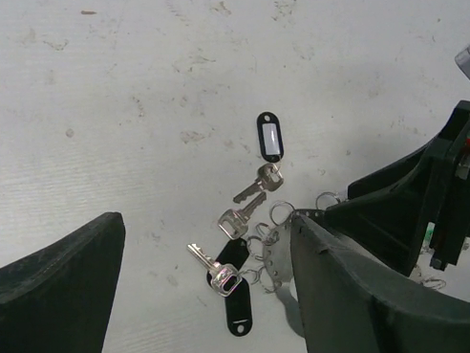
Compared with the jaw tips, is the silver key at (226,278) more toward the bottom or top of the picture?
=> bottom
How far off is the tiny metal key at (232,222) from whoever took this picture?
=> approx. 35.8 cm
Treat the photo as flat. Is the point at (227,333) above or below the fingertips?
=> below
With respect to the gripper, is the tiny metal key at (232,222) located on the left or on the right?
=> right
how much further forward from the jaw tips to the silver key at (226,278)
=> approx. 6.9 cm
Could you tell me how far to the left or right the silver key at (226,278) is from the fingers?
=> right: 1.0 cm
